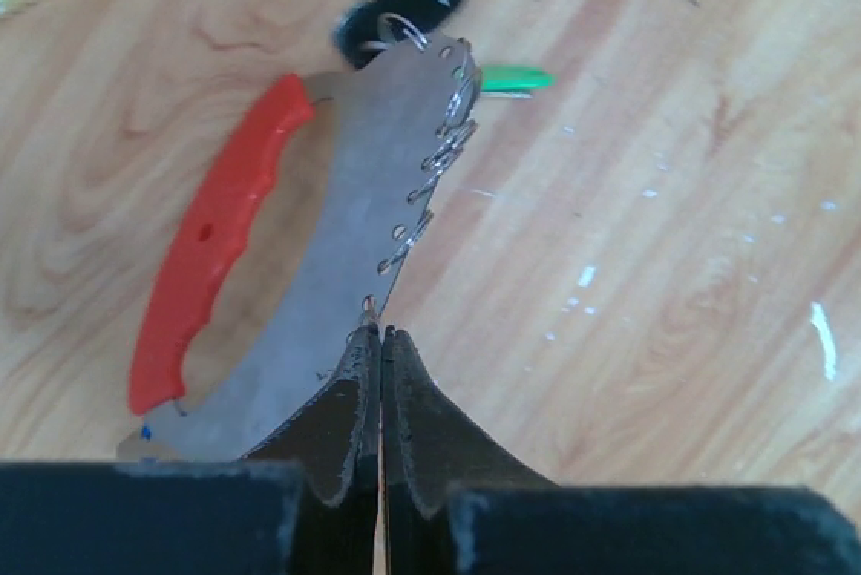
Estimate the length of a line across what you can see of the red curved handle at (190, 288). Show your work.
Actual span ≈ 12.3 cm
Endpoints: (134, 411), (290, 74)
Span in pixels = √((290 − 134)² + (411 − 74)²) = 371 px
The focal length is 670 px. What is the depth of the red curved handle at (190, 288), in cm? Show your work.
Depth = focal length × actual span ÷ span in pixels = 670 × 12.3 ÷ 371 = 22.2 cm
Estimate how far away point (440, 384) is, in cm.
25.0
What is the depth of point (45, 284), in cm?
22.6
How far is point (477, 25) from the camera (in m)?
0.228
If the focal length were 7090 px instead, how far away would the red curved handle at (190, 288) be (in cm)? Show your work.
Depth = focal length × actual span ÷ span in pixels = 7090 × 12.3 ÷ 371 = 235.1 cm
